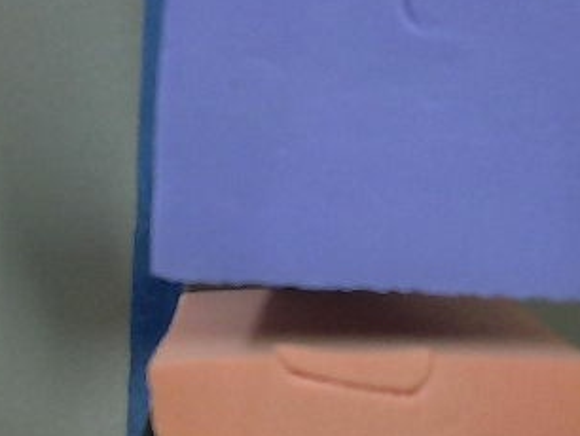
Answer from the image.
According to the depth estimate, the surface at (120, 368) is 17 cm from the camera.
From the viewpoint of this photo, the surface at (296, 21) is 10 cm away.
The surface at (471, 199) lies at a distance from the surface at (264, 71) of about 3 cm.
